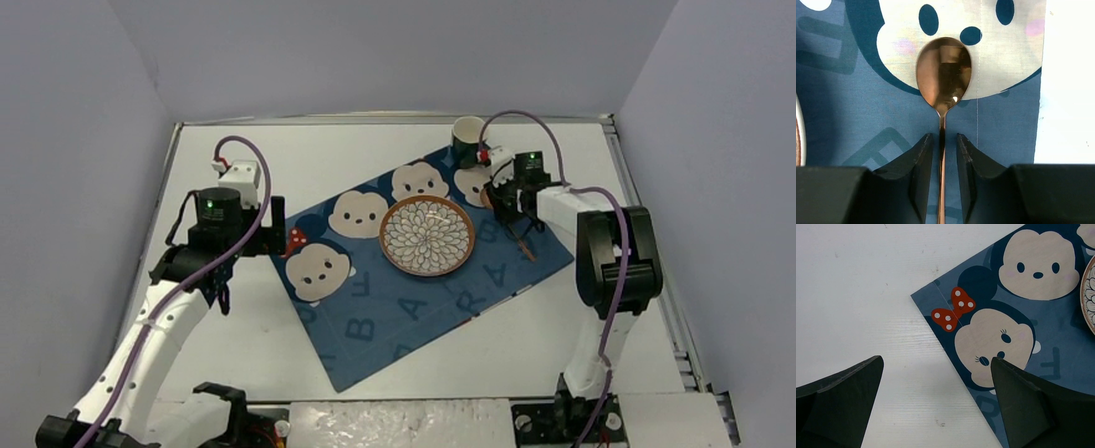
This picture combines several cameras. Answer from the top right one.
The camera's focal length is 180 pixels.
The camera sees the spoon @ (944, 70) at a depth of thirteen centimetres.
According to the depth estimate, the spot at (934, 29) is thirteen centimetres from the camera.
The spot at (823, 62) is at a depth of thirteen centimetres.
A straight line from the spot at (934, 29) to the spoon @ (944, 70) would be three centimetres long.
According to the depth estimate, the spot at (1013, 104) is fifteen centimetres from the camera.
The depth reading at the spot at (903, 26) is thirteen centimetres.
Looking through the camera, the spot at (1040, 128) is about sixteen centimetres away.
